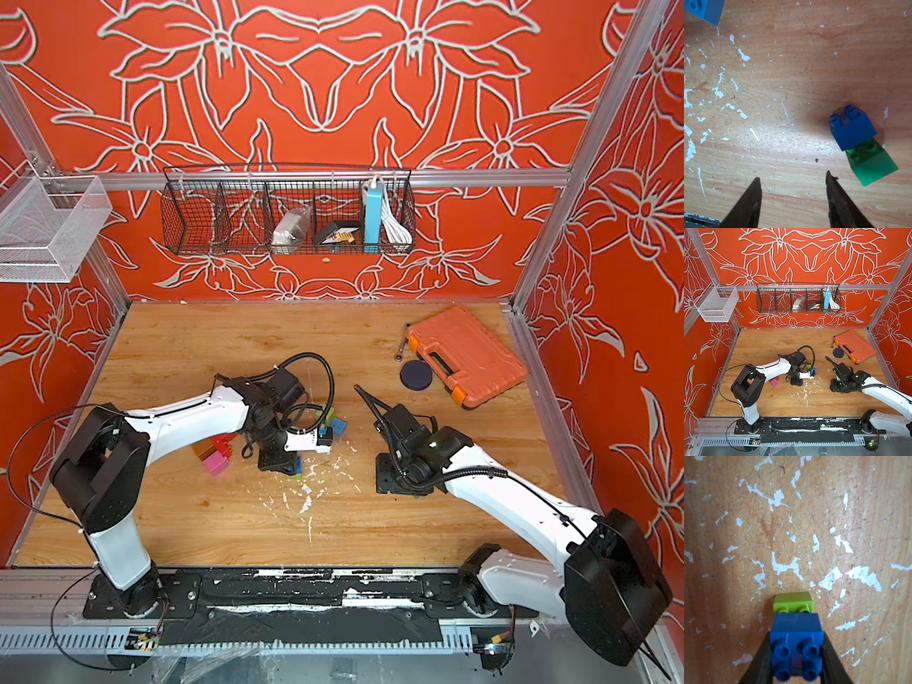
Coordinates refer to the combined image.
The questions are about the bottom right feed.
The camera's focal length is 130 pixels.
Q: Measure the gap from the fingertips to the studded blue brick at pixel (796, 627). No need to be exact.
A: 2 cm.
